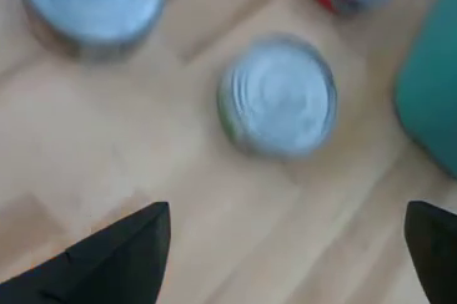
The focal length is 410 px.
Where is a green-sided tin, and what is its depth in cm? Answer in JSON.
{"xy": [279, 95], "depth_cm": 28.2}
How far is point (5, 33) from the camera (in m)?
0.237
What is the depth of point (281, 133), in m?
0.277
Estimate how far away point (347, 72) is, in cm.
35.3
